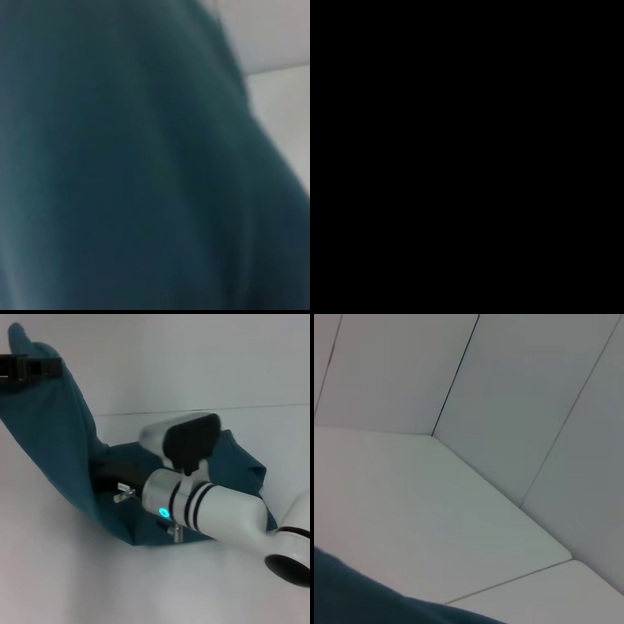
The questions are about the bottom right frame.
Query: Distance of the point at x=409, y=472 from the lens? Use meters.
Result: 0.964
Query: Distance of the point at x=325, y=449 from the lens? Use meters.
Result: 0.896
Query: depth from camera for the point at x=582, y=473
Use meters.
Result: 0.926
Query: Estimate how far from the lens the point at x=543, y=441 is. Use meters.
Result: 0.997
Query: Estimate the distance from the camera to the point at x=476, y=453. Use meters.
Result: 1.145
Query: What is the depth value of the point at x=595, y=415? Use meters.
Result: 0.904
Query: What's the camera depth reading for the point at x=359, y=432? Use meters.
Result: 1.053
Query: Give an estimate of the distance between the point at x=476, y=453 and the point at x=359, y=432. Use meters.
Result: 0.327
